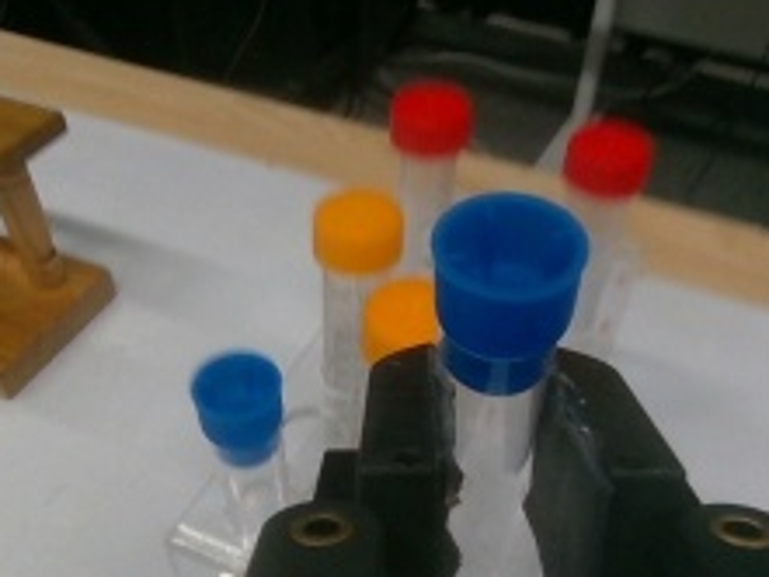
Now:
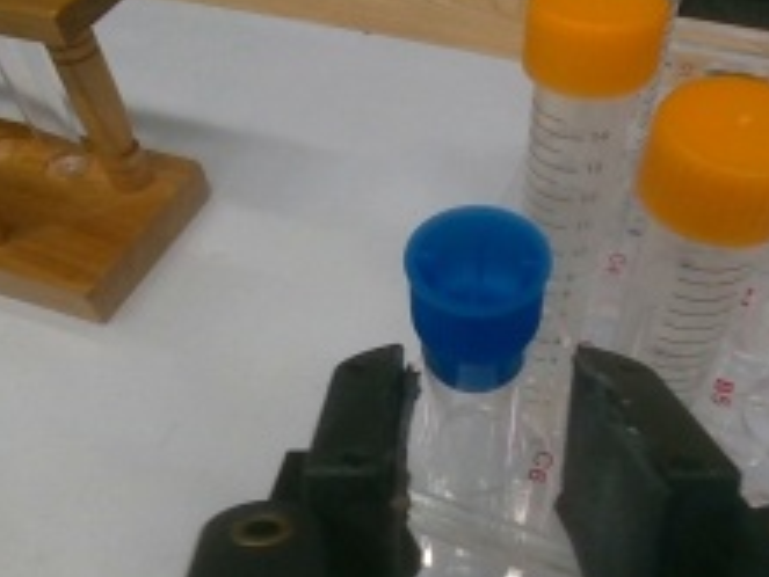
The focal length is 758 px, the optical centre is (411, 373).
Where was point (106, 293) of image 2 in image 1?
[14, 374]
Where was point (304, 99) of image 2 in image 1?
[208, 218]
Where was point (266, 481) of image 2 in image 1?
[131, 538]
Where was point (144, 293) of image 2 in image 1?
[47, 375]
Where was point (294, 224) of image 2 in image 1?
[184, 325]
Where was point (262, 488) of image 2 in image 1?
[127, 543]
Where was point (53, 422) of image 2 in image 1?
out of view
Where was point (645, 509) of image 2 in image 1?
on the gripper
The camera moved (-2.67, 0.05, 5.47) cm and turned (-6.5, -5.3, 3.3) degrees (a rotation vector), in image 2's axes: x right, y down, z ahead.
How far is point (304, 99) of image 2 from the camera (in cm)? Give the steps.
Match in image 1: (208, 218)
Lens distortion: small
Corrected for the turn = (208, 218) rotated by (6.5, 5.3, -3.3) degrees = (266, 140)
Parallax in y = 140 − 99 = 41 px
Pixels from centre = 140 − 373 = -233 px
Depth = (focal length × move down − pixels from centre × move ahead) ÷ parallax = (758 × 0.05 − (-233) × 5.47) ÷ 41 = (37.9 − (-1274.51)) ÷ 41 = 1312.41 ÷ 41 = 32.0 cm
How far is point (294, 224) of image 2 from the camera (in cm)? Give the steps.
Match in image 1: (184, 325)
Lens distortion: small
Corrected for the turn = (184, 325) rotated by (6.5, 5.3, -3.3) degrees = (251, 251)
Parallax in x = 251 − 294 = -43 px
Pixels from centre = 251 − 411 = -160 px
Depth = (focal length × move right − pixels from centre × move ahead) ÷ parallax = (758 × (-2.67) − (-160) × 5.47) ÷ (-43) = (-2023.86 − (-875.2)) ÷ (-43) = -1148.66 ÷ (-43) = 26.7 cm
